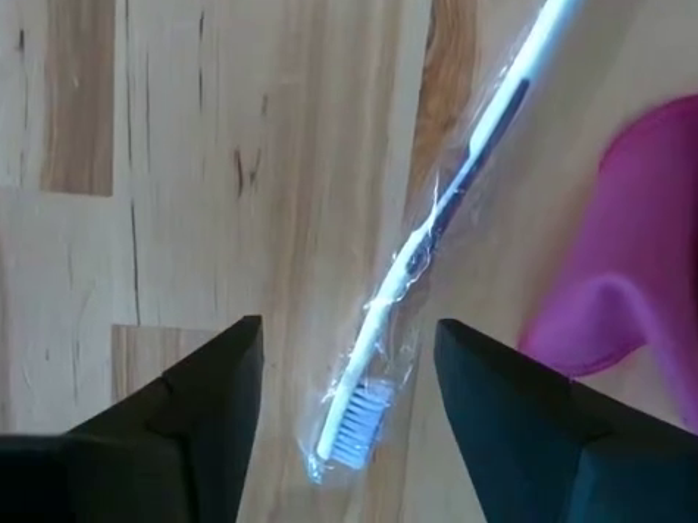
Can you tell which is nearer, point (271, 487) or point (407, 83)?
point (407, 83)

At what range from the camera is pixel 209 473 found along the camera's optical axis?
65mm

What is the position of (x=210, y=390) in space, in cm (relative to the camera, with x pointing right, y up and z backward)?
(-2.0, -1.9, -6.8)

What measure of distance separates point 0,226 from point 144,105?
56 mm

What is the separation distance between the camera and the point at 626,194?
0.480 feet

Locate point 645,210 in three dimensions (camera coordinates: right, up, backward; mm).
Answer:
(85, 15, -144)

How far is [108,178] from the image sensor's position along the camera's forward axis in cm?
13.2

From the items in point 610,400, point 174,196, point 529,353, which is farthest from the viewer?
point 529,353

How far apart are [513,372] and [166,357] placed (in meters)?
0.108

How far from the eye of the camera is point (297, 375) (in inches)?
6.05

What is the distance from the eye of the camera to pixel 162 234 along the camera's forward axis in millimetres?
138

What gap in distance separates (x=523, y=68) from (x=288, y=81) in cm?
6.9

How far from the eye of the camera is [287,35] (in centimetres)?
13.2

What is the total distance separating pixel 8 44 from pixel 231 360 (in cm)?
11.3

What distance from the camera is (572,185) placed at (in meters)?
0.153

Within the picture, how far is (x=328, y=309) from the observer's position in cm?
15.0

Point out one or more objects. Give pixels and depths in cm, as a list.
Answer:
- magenta cloth (656,275): 13.8 cm

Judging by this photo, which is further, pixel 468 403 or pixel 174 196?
pixel 174 196
